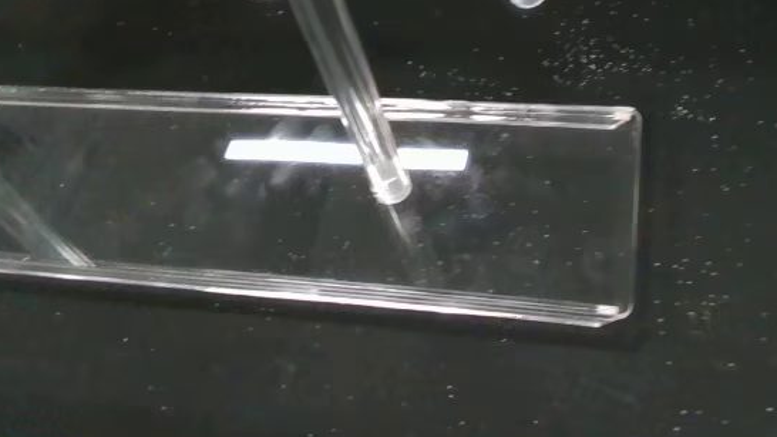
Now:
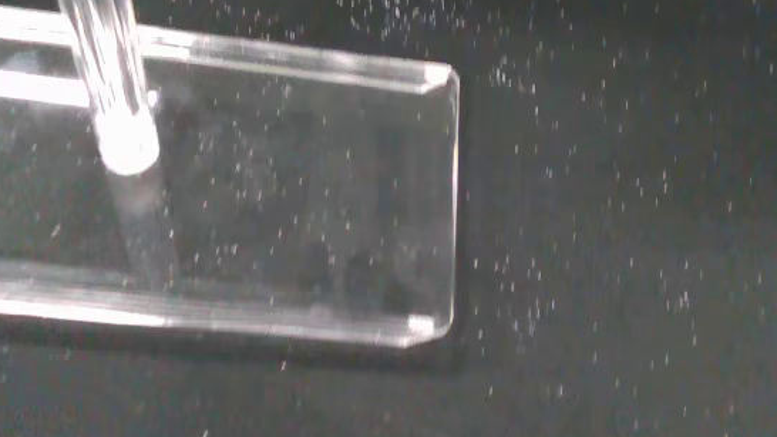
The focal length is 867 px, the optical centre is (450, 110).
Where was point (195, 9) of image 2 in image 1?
[437, 81]
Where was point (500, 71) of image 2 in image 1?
[681, 106]
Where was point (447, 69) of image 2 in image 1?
[631, 109]
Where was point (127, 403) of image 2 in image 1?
[395, 364]
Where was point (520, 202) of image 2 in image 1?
[697, 214]
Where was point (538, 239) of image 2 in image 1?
[713, 243]
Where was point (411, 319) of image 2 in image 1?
[600, 307]
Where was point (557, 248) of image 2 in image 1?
[730, 250]
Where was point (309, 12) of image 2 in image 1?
[522, 74]
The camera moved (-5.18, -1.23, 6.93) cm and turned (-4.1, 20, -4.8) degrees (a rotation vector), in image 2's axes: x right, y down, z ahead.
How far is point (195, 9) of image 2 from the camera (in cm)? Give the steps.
In image 1: (437, 81)
Lens distortion: small
With the camera's turn undone = (437, 81) rotated by (4.1, -20, 4.8) degrees = (124, -1)
Parallax in x = 124 - 195 = -71 px
Pixels from centre = 124 - 450 = -326 px
Depth = (focal length * move right - pixels from centre * move ahead) / parallax = (867 * (-5.18) - (-326) * 6.93) / (-71) = (-4491.06 - (-2259.18)) / (-71) = -2231.88 / (-71) = 31.4 cm
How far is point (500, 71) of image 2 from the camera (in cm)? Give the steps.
In image 1: (681, 106)
Lens distortion: small
With the camera's turn undone = (681, 106) rotated by (4.1, -20, 4.8) degrees = (375, 51)
Parallax in x = 375 - 500 = -125 px
Pixels from centre = 375 - 450 = -75 px
Depth = (focal length * move right - pixels from centre * move ahead) / parallax = (867 * (-5.18) - (-75) * 6.93) / (-125) = (-4491.06 - (-519.75)) / (-125) = -3971.31 / (-125) = 31.8 cm
